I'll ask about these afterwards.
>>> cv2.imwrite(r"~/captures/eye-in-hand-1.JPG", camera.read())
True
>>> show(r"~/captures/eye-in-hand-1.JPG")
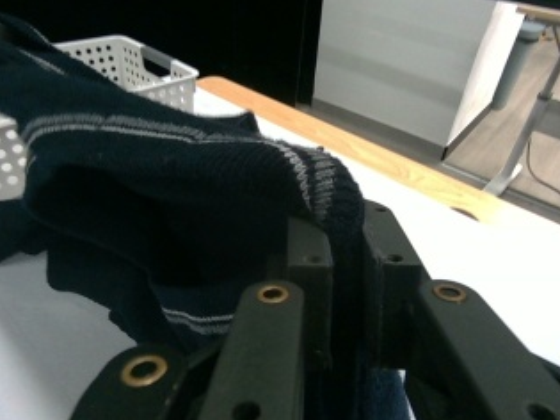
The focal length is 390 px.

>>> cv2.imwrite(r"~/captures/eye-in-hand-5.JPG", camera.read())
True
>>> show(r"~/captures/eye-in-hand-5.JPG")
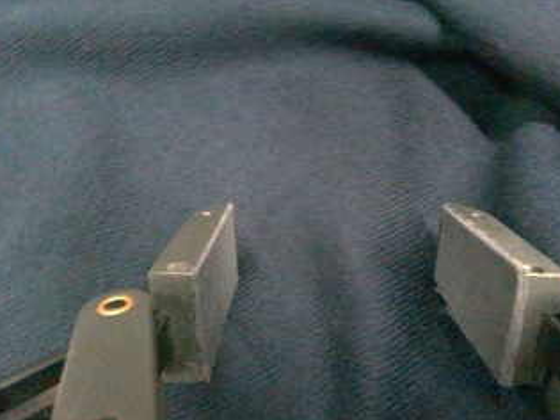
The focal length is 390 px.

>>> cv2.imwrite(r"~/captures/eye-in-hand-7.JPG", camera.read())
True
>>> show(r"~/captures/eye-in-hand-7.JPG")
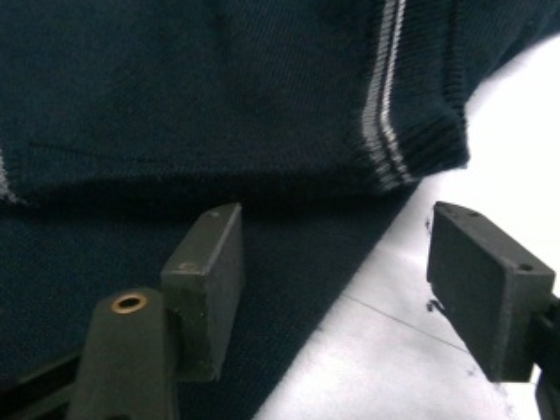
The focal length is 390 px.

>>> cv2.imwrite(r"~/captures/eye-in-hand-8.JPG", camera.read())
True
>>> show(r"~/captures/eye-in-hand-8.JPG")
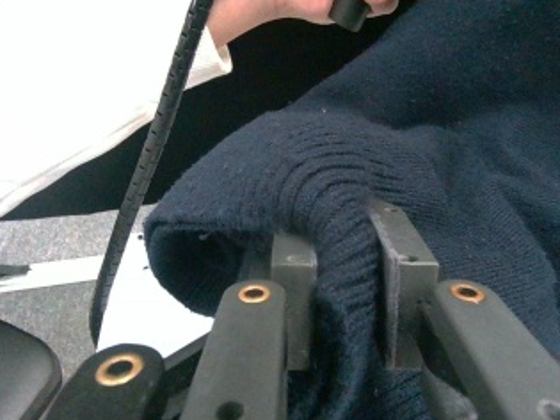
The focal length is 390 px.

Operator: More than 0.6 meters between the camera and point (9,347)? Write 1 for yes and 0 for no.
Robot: 0
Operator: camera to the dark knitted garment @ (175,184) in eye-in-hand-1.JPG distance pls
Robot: The camera is 0.12 meters from the dark knitted garment @ (175,184) in eye-in-hand-1.JPG.
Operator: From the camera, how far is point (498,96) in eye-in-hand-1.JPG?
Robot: 2.23 meters or so.
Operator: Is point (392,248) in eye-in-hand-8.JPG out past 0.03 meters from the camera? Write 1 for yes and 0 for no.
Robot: 1
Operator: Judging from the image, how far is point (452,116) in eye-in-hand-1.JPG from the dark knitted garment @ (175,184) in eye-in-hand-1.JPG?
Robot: Around 1.78 meters, point to point.
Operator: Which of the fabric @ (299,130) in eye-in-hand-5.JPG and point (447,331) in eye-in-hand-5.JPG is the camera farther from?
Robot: I'd go with the fabric @ (299,130) in eye-in-hand-5.JPG.
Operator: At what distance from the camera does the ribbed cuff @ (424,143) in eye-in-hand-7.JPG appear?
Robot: Roughly 0.11 meters.
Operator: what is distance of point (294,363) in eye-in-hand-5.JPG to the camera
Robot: Estimated at 0.12 meters.
